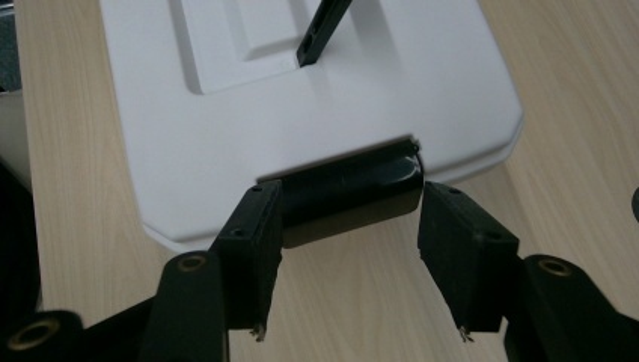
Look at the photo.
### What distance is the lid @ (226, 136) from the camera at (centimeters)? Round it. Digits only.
14

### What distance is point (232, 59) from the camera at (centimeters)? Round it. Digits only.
15

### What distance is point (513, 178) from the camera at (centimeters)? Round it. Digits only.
28

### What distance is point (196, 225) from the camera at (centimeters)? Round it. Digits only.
13

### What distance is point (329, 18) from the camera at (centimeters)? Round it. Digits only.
12

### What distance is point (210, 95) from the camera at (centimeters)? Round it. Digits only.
14

